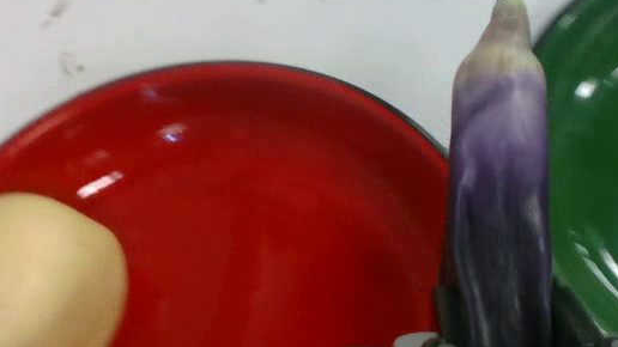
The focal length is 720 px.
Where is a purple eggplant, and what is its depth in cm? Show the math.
Position in the image: (498, 241)
Edge pixels: (447, 220), (547, 213)
Size in pixels = sqrt((547 - 447)^2 + (220 - 213)^2) = 100 px
Physical size: about 2.4 cm
Depth = focal length * physical size / size in pixels = 720 * 2.4 / 100 = 17.3 cm
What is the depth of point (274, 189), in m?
0.326
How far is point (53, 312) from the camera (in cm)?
25.9
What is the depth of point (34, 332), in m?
0.254
